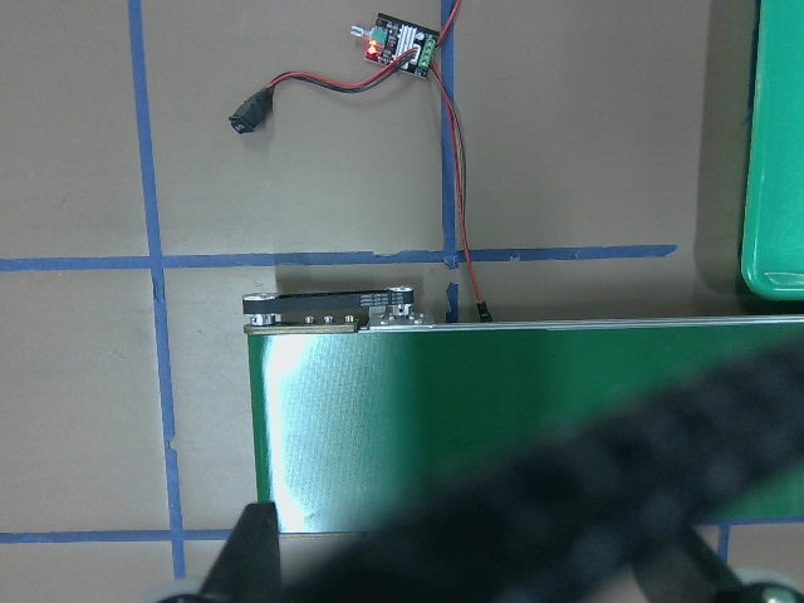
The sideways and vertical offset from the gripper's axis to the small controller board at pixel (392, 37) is 1.0 inches to the left and 9.0 inches up.
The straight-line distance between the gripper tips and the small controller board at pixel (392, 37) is 15.3 inches.
